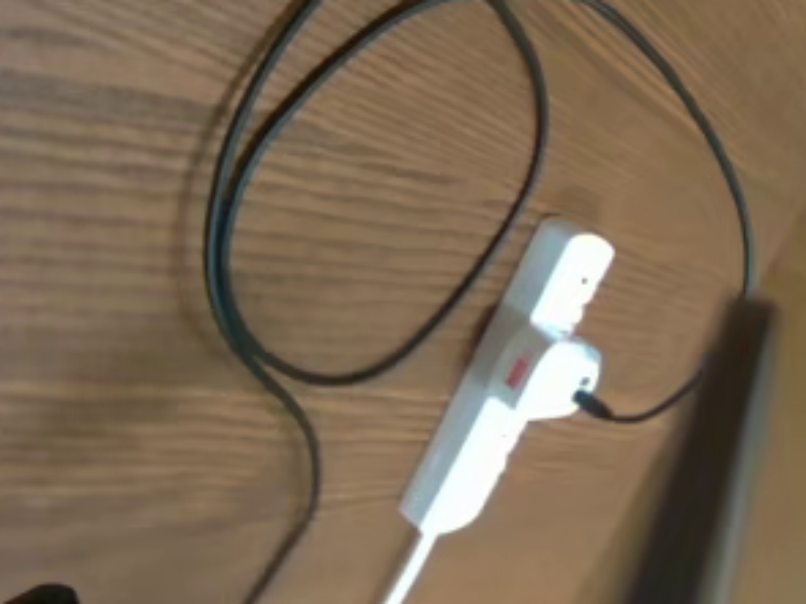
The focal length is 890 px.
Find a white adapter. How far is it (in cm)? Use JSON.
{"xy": [536, 364], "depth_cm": 48.5}
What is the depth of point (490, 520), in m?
0.665
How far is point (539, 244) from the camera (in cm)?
50.5
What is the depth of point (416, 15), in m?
0.361
